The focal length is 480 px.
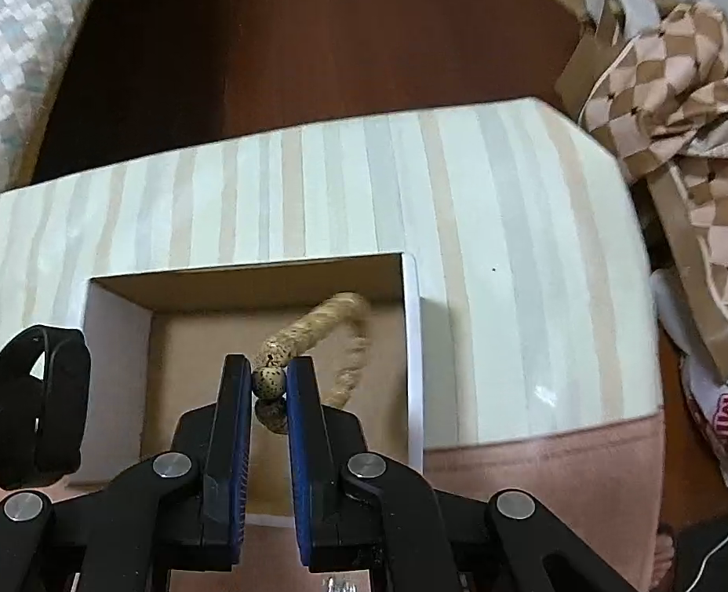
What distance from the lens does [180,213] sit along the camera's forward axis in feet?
1.063

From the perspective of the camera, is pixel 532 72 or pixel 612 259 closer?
pixel 612 259

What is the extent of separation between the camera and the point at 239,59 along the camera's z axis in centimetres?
94.3

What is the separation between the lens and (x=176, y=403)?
0.284m

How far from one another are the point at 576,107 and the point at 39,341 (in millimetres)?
741

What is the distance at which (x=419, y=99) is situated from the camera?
84.8 cm

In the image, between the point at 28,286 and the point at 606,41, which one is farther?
the point at 606,41

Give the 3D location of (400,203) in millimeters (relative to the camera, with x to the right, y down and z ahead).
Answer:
(24, -57, 300)

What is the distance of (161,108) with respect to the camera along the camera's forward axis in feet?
3.070

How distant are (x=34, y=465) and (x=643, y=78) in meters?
0.673

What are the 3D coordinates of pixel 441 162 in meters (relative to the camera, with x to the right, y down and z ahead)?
(0.052, -0.084, 0.301)

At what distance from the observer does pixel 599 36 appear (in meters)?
0.584

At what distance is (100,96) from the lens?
38.78 inches

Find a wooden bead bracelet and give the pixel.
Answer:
(334, 334)

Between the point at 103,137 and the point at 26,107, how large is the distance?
545 mm

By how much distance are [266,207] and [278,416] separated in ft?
0.698

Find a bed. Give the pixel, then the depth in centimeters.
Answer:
(19,3), 45.8 centimeters

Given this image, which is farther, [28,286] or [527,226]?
[28,286]

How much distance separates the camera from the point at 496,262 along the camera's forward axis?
279mm
